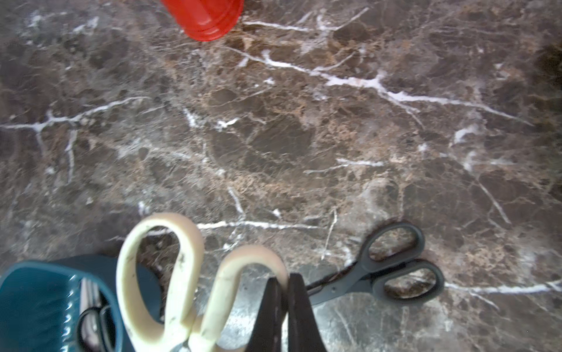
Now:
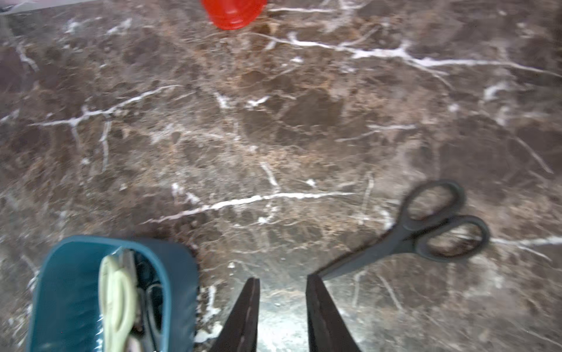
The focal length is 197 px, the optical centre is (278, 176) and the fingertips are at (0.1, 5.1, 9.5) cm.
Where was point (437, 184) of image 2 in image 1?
[398, 226]
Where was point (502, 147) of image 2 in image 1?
[466, 193]
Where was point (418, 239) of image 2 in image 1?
[375, 281]
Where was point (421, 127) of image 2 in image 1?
[389, 165]
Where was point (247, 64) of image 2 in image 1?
[218, 80]
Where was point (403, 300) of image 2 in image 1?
[358, 336]
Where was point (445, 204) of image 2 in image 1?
[405, 246]
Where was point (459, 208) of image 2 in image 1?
[418, 251]
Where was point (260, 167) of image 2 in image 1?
[227, 192]
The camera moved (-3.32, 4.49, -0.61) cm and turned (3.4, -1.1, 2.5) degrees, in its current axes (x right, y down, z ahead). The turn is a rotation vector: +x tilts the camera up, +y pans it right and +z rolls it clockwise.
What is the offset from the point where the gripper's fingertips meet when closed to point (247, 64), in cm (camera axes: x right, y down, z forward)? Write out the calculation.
Match in image 1: (218, 80)
Lens distortion: small
With the camera's turn undone = (218, 80) rotated by (-3.4, 1.1, -2.5) degrees = (220, 97)
Disparity in y = 97 − 64 = 33 px
Pixels from centre = 97 − 176 = -79 px
Depth = (focal length × move down − pixels from centre × move ahead) / disparity = (197 × 4.49 − (-79) × (-0.61)) / 33 = (884.53 − 48.19) / 33 = 836.34 / 33 = 25.3 cm
Right of the camera ≈ -4.0 cm
Down from the camera ≈ -13.3 cm
Offset = (right, down, depth) − fingertips = (-4.0, -13.3, 25.3) − (0.1, 5.1, 9.5) = (-4.1, -18.4, 15.8) cm
Between the fingers? no
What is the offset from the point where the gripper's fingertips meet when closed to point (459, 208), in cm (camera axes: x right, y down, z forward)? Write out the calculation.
Match in image 1: (418, 251)
Lens distortion: small
With the camera's turn undone = (418, 251) rotated by (-3.4, 1.1, -2.5) degrees = (431, 259)
Disparity in y = 259 − 208 = 51 px
Pixels from centre = 259 − 176 = 83 px
Depth = (focal length × move down − pixels from centre × move ahead) / disparity = (197 × 4.49 − 83 × (-0.61)) / 51 = (884.53 − (-50.63)) / 51 = 935.16 / 51 = 18.3 cm
Right of the camera ≈ 16.9 cm
Down from the camera ≈ 2.8 cm
Offset = (right, down, depth) − fingertips = (16.9, 2.8, 18.3) − (0.1, 5.1, 9.5) = (16.8, -2.3, 8.8) cm
Between the fingers? no
